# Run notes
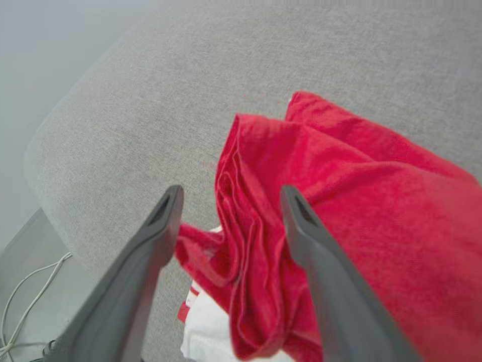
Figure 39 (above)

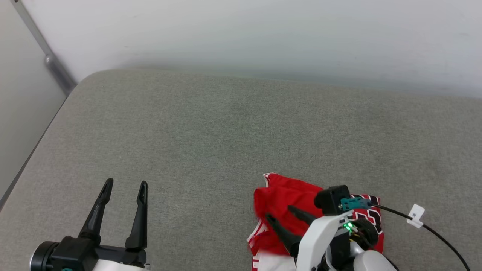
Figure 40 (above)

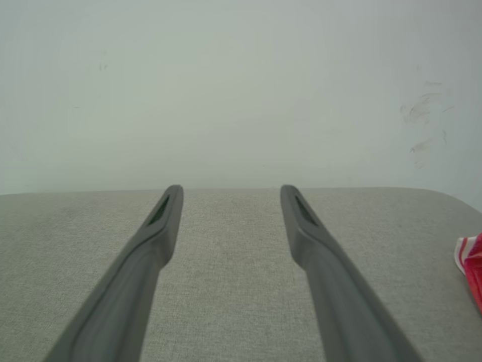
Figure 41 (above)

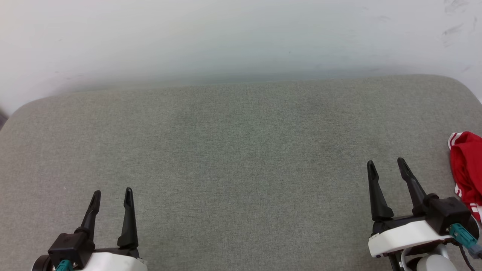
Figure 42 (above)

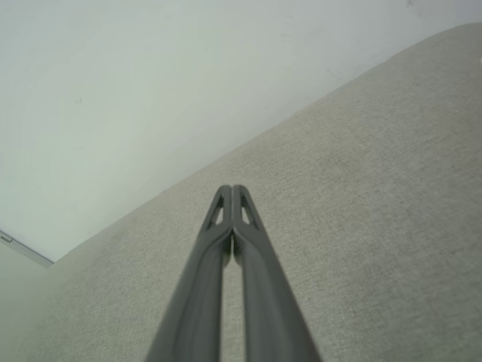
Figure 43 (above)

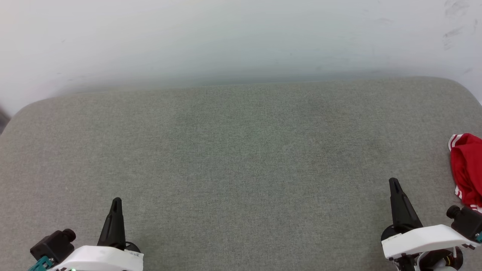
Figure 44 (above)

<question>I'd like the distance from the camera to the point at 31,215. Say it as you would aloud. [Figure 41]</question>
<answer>Forty-two centimetres</answer>
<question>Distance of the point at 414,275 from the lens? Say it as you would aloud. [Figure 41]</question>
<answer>Twenty-seven centimetres</answer>
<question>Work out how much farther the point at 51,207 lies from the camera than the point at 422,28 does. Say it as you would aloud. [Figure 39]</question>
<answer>Eight centimetres</answer>
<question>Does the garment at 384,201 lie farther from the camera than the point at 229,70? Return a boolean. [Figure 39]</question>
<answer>False</answer>
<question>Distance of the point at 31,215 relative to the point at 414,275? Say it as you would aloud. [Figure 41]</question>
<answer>Fifty-nine centimetres</answer>
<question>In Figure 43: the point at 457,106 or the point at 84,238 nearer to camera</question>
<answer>The point at 457,106</answer>
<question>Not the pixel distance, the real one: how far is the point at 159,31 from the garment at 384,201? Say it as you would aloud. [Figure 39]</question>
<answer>Forty-four centimetres</answer>
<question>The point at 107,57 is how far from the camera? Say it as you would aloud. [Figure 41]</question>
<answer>Fifty-six centimetres</answer>
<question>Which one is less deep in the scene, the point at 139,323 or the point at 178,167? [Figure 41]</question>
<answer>The point at 139,323</answer>
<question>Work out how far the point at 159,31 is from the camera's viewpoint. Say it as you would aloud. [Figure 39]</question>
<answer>Forty-one centimetres</answer>
